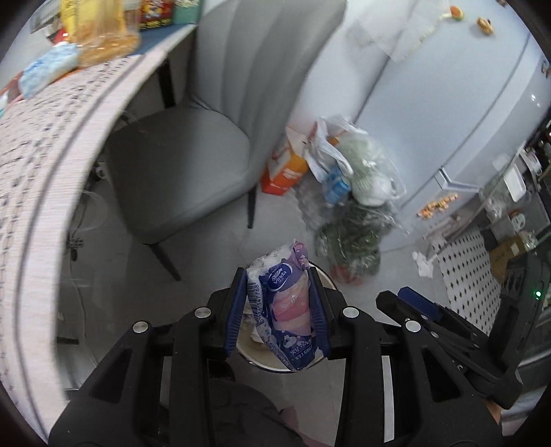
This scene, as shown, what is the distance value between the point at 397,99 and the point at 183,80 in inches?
31.29

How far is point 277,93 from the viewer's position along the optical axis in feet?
1.16

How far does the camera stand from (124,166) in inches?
17.32

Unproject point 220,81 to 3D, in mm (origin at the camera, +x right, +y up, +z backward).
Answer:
(-169, 433, -542)

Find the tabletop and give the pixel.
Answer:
(52, 144)

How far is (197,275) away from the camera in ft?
2.56

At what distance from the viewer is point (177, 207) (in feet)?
1.39

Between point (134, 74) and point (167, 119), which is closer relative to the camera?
point (134, 74)

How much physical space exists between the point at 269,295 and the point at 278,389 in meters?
0.81

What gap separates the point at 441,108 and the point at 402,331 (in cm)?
74.3

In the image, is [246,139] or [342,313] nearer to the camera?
[342,313]

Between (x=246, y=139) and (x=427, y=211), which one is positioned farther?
(x=427, y=211)

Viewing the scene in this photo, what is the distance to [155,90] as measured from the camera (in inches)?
22.28

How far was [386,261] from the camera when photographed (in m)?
1.02

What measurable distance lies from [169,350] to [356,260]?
80.2cm

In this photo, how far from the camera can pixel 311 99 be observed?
806mm

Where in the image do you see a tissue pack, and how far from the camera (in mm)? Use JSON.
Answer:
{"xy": [288, 309], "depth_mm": 103}

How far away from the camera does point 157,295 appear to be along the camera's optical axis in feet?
2.31

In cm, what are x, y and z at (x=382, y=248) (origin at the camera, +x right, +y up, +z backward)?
(53.7, -14.2, -96.3)
